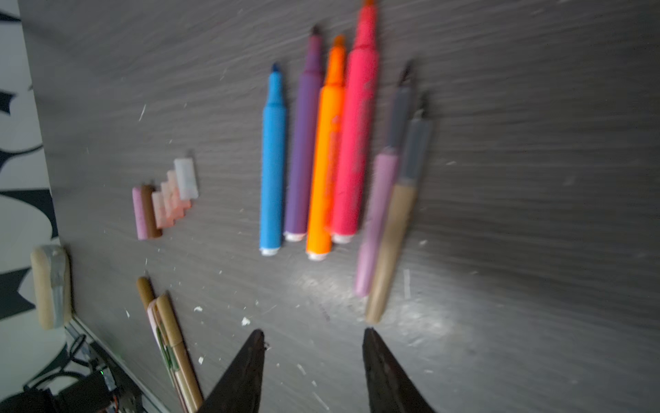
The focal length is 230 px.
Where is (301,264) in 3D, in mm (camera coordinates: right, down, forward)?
(-11, 39, 172)

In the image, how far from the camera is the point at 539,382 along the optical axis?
108 mm

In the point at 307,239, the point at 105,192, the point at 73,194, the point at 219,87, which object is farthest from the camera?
the point at 73,194

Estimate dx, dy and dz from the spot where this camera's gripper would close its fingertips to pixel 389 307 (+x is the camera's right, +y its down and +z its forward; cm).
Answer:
(4.6, 0.6, 4.7)

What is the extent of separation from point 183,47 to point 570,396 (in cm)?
33.4

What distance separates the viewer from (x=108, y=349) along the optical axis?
1.413 feet

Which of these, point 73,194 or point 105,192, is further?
point 73,194

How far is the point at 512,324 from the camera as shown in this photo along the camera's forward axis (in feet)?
0.363

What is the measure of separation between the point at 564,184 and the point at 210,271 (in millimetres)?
257

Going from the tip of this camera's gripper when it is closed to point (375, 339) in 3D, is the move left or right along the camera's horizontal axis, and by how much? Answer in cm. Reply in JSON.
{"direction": "right", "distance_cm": 2.2}

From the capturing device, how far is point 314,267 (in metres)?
0.166

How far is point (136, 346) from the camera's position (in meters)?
0.357

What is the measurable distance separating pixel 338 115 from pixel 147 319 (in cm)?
37.1

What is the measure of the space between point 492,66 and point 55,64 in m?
0.606

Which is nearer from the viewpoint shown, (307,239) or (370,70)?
(370,70)

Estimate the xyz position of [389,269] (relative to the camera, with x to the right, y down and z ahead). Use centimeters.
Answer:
(4.2, 3.2, 13.0)

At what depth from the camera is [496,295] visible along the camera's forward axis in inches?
4.44

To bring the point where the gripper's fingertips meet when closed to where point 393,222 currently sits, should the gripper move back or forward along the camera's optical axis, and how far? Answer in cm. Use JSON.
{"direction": "forward", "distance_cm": 2.9}

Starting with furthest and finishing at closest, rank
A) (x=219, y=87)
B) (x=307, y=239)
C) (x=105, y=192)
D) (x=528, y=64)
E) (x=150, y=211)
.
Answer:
(x=105, y=192), (x=150, y=211), (x=219, y=87), (x=307, y=239), (x=528, y=64)

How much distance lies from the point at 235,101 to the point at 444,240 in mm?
175

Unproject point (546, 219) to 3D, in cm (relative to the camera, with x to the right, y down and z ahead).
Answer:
(10.0, 0.4, 10.0)

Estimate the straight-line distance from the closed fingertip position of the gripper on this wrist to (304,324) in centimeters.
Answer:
9.0

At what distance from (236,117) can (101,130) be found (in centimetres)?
27.3

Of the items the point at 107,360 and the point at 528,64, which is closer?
the point at 528,64

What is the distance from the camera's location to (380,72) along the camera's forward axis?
12.7cm

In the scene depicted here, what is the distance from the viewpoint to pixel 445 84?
112 mm

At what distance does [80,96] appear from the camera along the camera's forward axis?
1.125 feet
